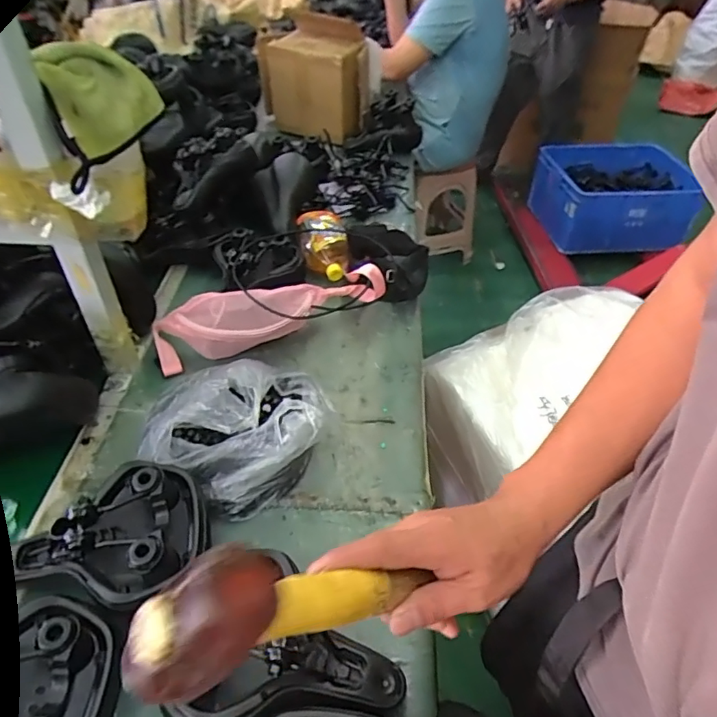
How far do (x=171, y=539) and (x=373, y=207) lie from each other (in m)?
0.925

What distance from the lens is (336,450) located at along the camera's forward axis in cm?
81.0

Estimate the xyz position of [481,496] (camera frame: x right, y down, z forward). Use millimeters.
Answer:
(257, 289, 1111)

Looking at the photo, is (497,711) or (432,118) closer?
(497,711)

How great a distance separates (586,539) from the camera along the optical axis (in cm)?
49.7

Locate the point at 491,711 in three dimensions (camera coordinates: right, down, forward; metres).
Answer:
(0.282, 0.746, 1.124)

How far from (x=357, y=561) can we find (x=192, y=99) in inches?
61.98

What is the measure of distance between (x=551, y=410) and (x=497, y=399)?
0.109m

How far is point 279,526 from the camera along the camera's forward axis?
71.0cm

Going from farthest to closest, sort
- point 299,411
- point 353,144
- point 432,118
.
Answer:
1. point 432,118
2. point 353,144
3. point 299,411

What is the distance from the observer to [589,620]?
1.247 feet

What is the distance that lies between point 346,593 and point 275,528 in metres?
0.406

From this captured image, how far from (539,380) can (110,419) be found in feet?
2.692

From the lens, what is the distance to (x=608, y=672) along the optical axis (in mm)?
414

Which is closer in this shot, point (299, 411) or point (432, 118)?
point (299, 411)

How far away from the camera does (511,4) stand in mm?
2128

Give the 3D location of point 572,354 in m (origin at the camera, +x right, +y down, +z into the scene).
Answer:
(0.454, -0.009, 1.131)

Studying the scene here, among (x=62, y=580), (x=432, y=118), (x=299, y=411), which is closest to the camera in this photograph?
(x=62, y=580)

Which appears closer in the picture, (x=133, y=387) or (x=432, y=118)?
(x=133, y=387)

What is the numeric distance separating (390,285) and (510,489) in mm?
657

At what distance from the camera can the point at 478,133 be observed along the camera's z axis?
6.727ft

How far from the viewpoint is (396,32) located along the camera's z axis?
2059mm

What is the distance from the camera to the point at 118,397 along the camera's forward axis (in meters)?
0.901
